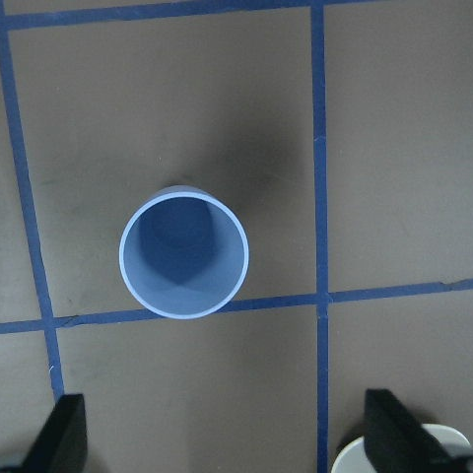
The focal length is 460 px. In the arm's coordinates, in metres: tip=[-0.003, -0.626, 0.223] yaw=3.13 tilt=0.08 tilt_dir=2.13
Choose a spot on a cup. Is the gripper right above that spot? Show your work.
Cup: pixel (184, 252)
Spot straight below the gripper: (193, 268)
Offset right in the picture ≈ -0.005 m
Offset up in the picture ≈ 0.005 m
Picture right, in the arm's axes = (cos(yaw), sin(yaw)) = (cos(3.13), sin(3.13)) = (-1.000, 0.012)
Picture up, in the arm's axes = (-sin(yaw), cos(yaw)) = (-0.012, -1.000)
Move = offset right × picture right + offset up × picture up = -0.005 × (-1.000, 0.012) + 0.005 × (-0.012, -1.000) = (0.005, -0.005) m
New position = tip + move = (-0.003, -0.626) + (0.005, -0.005) = (0.002, -0.631) m
Distance to move = √(0.005² + (-0.005)²) = 0.007 m
Lined up (within 0.02 m)? 0.007 < 0.02, so yes
